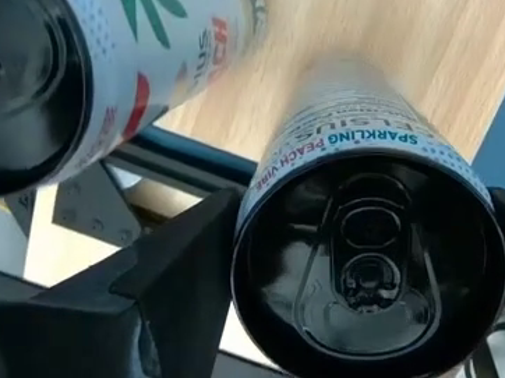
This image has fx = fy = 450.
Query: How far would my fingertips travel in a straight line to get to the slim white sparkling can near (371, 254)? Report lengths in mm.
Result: I'd put it at 23 mm.
